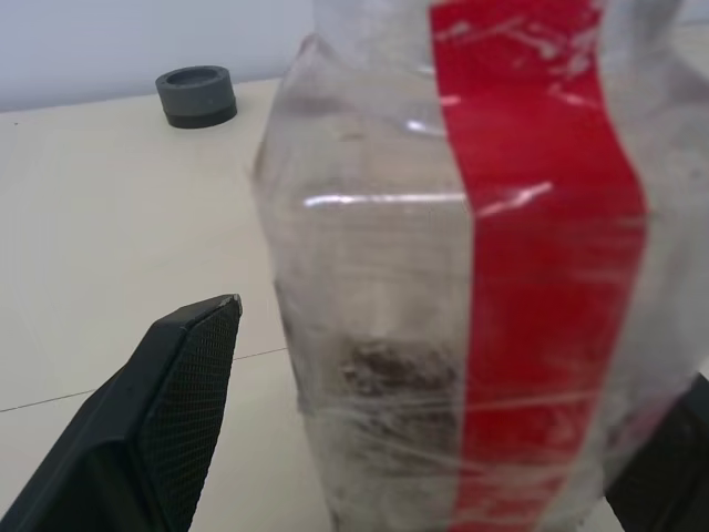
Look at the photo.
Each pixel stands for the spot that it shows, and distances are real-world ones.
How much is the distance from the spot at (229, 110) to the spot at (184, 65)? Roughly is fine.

approximately 12 cm

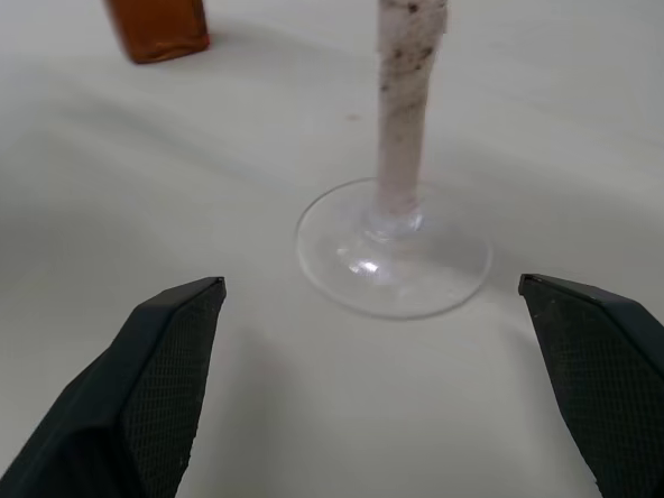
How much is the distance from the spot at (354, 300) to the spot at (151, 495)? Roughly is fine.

approximately 9 cm

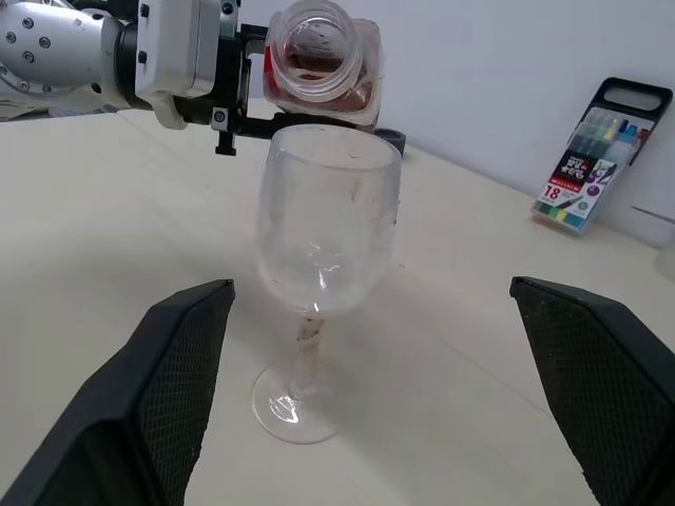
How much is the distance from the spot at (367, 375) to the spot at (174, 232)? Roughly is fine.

approximately 26 cm

